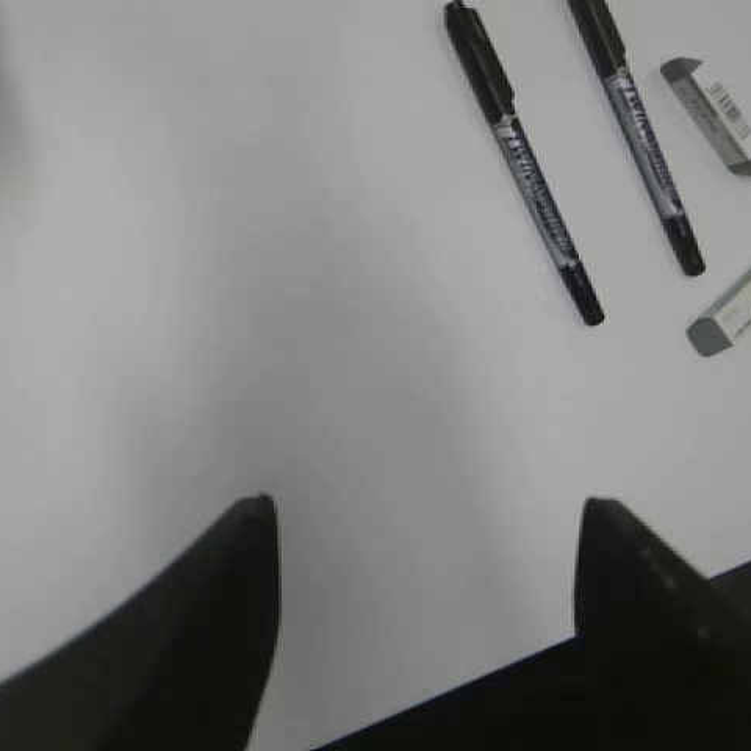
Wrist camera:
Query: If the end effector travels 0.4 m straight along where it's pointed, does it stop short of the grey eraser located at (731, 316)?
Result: Nope.
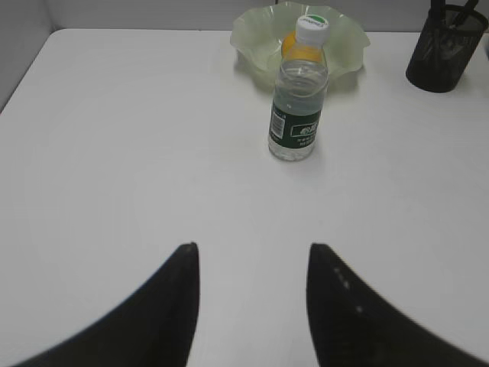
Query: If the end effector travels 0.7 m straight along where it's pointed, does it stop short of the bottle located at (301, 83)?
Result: Nope.
